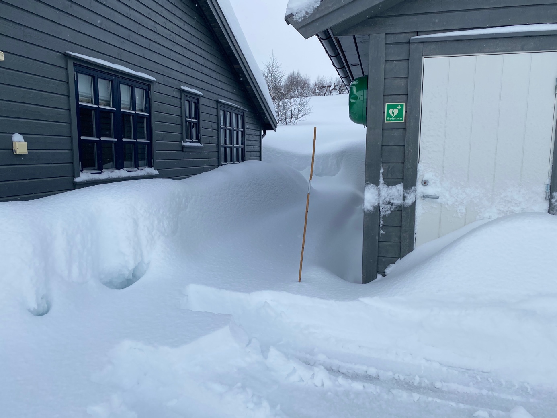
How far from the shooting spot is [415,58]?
4.27 m

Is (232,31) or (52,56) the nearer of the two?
(52,56)

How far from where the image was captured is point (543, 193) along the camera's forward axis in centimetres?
416

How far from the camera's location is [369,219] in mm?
4621

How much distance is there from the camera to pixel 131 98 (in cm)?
629

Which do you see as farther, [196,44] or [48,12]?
[196,44]

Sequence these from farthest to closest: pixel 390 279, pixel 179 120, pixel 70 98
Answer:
pixel 179 120
pixel 70 98
pixel 390 279

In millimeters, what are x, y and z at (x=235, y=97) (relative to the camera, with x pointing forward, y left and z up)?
(10531, 1182, 3063)

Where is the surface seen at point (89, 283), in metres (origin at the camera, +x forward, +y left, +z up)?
(3.47, 1.71, -0.67)

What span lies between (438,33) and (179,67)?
5207 millimetres

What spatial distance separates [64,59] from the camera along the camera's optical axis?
4.88 meters

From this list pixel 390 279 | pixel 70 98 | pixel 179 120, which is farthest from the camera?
pixel 179 120

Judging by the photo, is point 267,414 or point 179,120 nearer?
point 267,414

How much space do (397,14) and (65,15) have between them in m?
4.08

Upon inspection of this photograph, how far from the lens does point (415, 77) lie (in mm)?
4301

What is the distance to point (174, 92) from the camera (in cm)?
759

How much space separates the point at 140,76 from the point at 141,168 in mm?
1523

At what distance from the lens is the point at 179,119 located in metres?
7.75

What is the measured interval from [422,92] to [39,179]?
179 inches

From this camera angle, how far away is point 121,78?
237 inches

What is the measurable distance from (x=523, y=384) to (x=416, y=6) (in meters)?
3.80

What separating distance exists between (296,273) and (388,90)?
240 cm

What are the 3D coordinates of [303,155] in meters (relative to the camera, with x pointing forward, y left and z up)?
(18.28, -1.17, 2.53)
